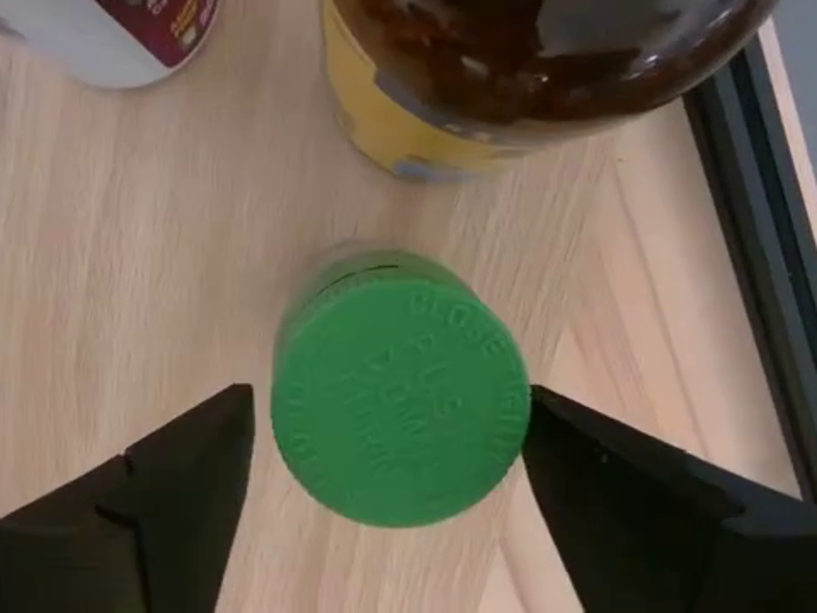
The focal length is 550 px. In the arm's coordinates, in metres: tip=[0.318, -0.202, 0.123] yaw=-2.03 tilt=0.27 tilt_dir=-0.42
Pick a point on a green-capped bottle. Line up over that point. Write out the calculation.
Green-capped bottle: pixel (399, 409)
Going straight down, the gripper lands at: (393, 403)
Error right in the image ≈ -0.001 m
Error up in the image ≈ 0.004 m
Image right, in the arm's axes = (cos(yaw), sin(yaw)) = (cos(-2.03), sin(-2.03)) = (-0.443, -0.896)
Image up, in the arm's axes = (-sin(yaw), cos(yaw)) = (0.896, -0.443)
Move = error right · image right + error up · image up = -0.001 · (-0.443, -0.896) + 0.004 · (0.896, -0.443) = (0.004, -0.001) m
New position = tip + move = (0.318, -0.202) + (0.004, -0.001) = (0.322, -0.203) m
Distance to move = √(0.004² + (-0.001)²) = 0.004 m
Lined up already (within 0.02 m)? 0.004 < 0.02, so yes
